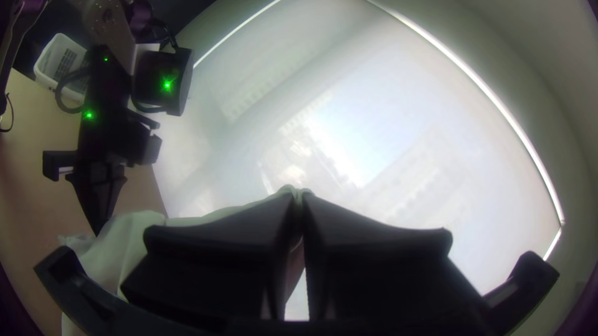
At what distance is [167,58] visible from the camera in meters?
0.176

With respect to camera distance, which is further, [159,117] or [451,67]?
[159,117]

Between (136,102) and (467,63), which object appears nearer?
(136,102)

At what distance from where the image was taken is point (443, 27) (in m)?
0.691

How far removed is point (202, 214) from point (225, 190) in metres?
0.162

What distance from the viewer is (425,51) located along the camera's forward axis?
720 millimetres

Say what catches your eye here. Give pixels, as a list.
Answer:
- shirt (127, 239)

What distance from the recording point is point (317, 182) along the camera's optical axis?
0.724 m

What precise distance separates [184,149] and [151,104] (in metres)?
0.862

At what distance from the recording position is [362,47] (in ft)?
2.661

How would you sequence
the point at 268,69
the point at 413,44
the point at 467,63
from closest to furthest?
the point at 467,63, the point at 413,44, the point at 268,69

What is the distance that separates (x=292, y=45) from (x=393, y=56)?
1.488 ft

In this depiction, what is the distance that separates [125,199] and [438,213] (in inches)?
38.90

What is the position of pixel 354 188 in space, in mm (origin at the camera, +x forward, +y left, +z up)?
(683, -181, -153)

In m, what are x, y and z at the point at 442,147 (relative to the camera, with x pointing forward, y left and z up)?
(0.620, -0.493, -0.016)

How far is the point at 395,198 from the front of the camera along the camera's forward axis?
632 millimetres

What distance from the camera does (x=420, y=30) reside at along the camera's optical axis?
2.393 feet

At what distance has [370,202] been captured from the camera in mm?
654
